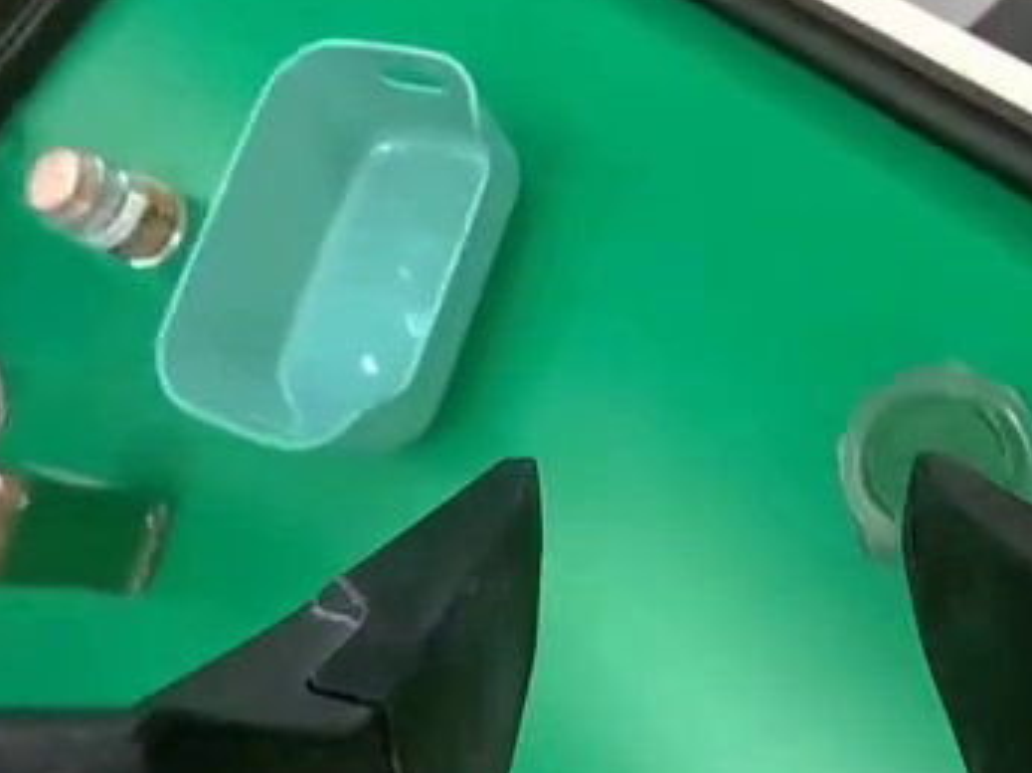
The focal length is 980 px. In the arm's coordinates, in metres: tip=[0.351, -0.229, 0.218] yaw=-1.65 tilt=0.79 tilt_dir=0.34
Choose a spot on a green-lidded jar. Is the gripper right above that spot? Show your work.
Green-lidded jar: pixel (31, 529)
Going straight down, the gripper lands at: (953, 629)
Offset right in the image ~ -0.325 m
Offset up in the image ~ 0.035 m
Image right, in the arm's axes = (cos(yaw), sin(yaw)) = (cos(-1.65), sin(-1.65)) = (-0.079, -0.997)
Image up, in the arm's axes = (-sin(yaw), cos(yaw)) = (0.997, -0.079)
Move = offset right * image right + offset up * image up = -0.325 * (-0.079, -0.997) + 0.035 * (0.997, -0.079) = (0.061, 0.321) m
Target = tip + move = (0.351, -0.229) + (0.061, 0.321) = (0.412, 0.092) m
Length of the move = sqrt(0.061**2 + 0.321**2) = 0.327 m
Lined up (within 0.02 m)? 0.327 >= 0.02, so no
